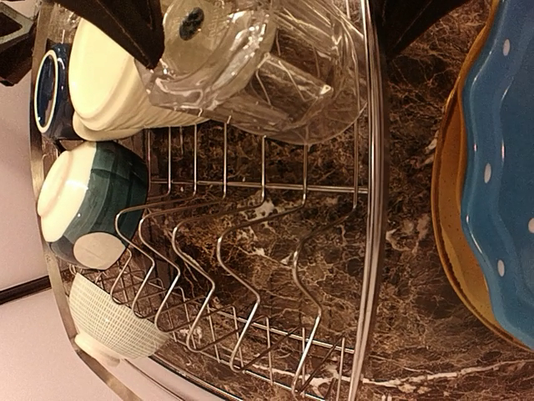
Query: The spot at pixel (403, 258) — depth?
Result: 17.2 cm
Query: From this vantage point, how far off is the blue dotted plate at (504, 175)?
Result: 9.3 cm
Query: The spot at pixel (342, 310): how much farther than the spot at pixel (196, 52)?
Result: 11.7 cm
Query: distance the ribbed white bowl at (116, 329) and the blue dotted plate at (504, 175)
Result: 27.9 cm
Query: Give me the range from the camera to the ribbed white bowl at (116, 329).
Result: 19.9 cm
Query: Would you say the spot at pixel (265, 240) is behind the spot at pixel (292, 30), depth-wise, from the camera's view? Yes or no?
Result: yes
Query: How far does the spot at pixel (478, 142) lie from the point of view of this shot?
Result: 9.1 cm
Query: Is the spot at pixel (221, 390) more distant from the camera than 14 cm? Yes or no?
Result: yes
